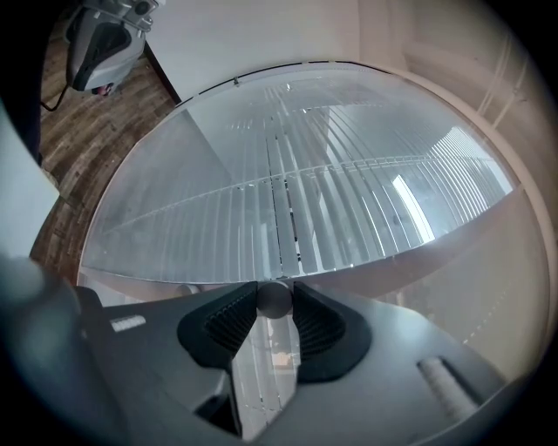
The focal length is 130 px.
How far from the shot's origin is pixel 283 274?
14.1cm

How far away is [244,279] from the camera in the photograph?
0.475 feet

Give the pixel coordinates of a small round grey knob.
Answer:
(275,299)

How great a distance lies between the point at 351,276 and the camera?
0.111 m
